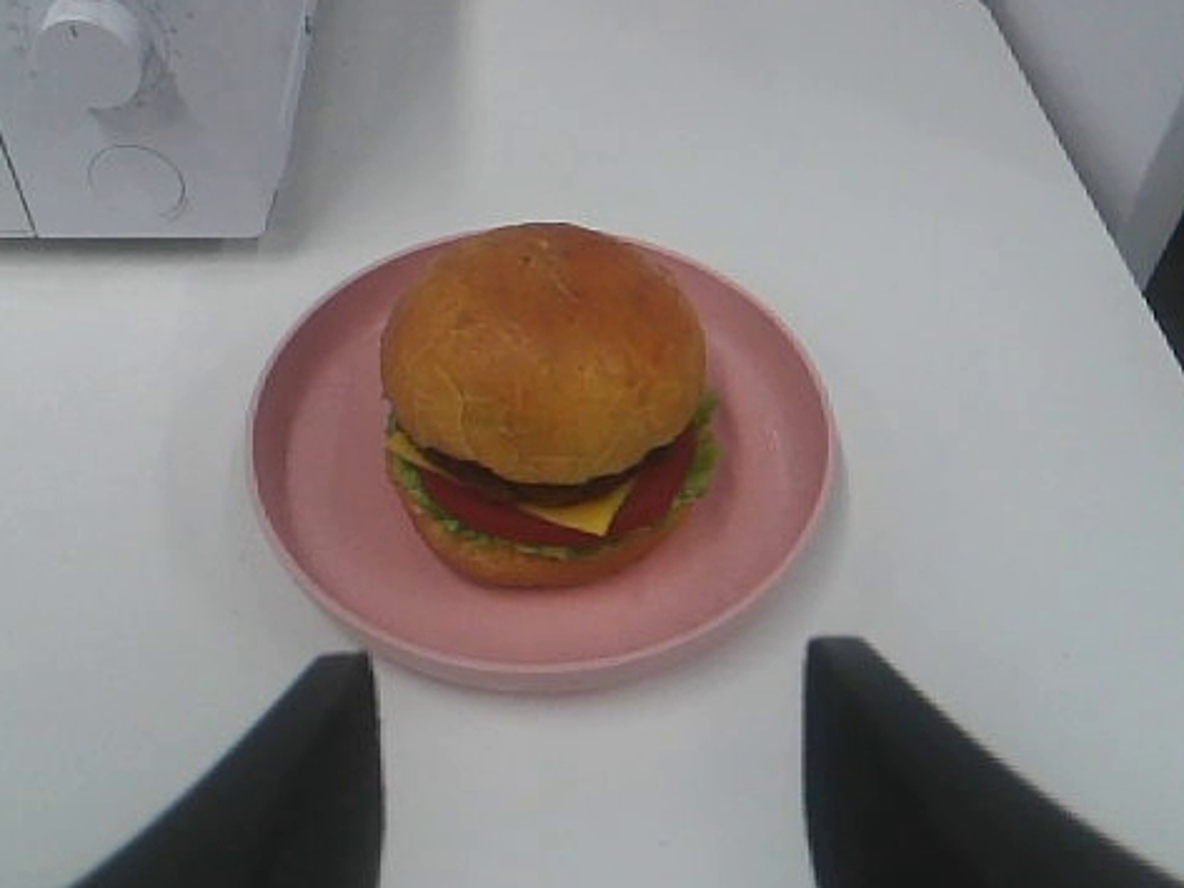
Would cropping away the right half of the photo leave the dial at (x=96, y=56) in it?
yes
If this photo is mirrored horizontally, which side of the burger will the dial be on, left or right?
right
With pixel rows counted downward from the top edge, which has the smaller row number, the dial or the burger?
the dial
If each half of the frame held a separate inventory, which half's inventory, left or right, would contain the pink plate at (x=341, y=531)?
left
